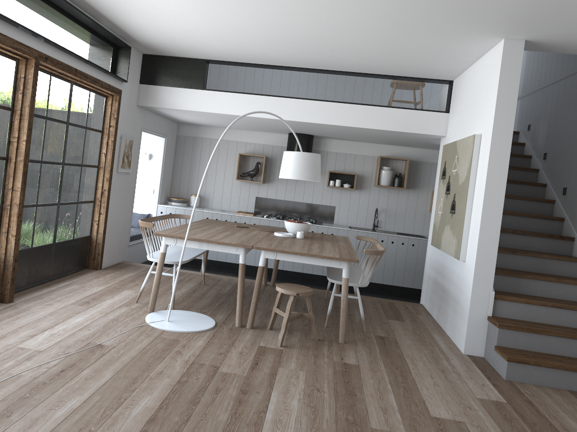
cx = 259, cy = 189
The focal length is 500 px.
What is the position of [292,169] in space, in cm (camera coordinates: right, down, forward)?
(34, -20, 513)

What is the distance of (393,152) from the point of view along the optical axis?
813 centimetres

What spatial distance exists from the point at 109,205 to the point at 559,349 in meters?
4.99

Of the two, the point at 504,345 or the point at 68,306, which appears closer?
the point at 504,345

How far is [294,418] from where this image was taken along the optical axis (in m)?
2.87

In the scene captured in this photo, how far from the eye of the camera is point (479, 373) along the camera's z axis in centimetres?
400

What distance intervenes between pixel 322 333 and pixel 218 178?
4.39 meters

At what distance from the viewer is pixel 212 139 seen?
8.52 meters

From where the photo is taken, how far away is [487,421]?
124 inches

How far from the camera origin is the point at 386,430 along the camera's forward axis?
113 inches

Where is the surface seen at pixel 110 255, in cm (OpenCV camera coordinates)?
(-193, 85, 646)

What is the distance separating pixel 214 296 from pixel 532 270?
129 inches

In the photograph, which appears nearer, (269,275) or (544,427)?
(544,427)

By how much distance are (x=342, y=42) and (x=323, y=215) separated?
12.2 feet

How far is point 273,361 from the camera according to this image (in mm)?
3744

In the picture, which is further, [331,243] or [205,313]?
[331,243]

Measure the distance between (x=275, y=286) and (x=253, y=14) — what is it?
341cm

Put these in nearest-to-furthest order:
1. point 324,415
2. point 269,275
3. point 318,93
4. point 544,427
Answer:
point 324,415, point 544,427, point 318,93, point 269,275

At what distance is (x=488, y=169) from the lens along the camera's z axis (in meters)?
4.44

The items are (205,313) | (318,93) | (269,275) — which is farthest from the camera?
(269,275)

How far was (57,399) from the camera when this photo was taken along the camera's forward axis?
277cm

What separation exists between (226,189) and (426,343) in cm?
462

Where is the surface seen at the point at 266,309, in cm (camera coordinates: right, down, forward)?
(7, 126, 524)
